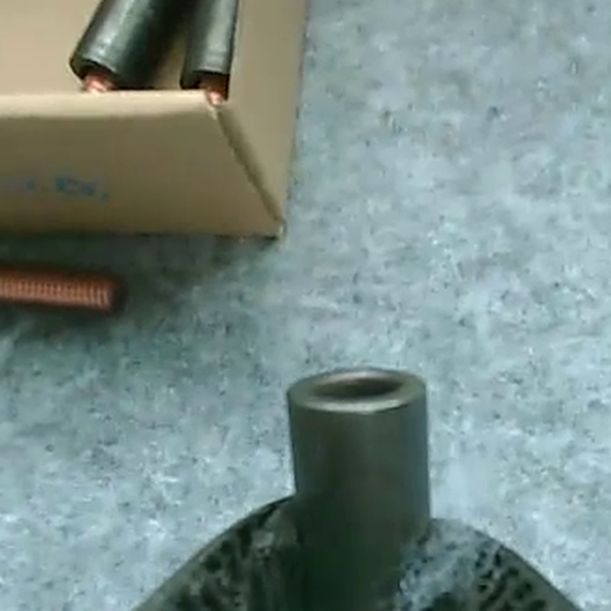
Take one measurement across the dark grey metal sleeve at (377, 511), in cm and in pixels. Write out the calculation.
Physical span ≈ 1.9 cm
Endpoints: (289, 511), (428, 511)
Span in pixels = 428 - 289 = 139 px
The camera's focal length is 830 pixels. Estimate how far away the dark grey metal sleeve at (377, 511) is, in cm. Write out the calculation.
Depth = focal length × physical span / span in pixels = 830 × 1.9 / 139 = 11.3 cm
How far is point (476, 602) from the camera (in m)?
0.105
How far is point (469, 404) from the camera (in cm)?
17.8
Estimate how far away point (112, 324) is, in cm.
19.1
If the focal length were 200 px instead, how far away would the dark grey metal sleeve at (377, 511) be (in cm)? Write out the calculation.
Depth = focal length × physical span / span in pixels = 200 × 1.9 / 139 = 2.7 cm
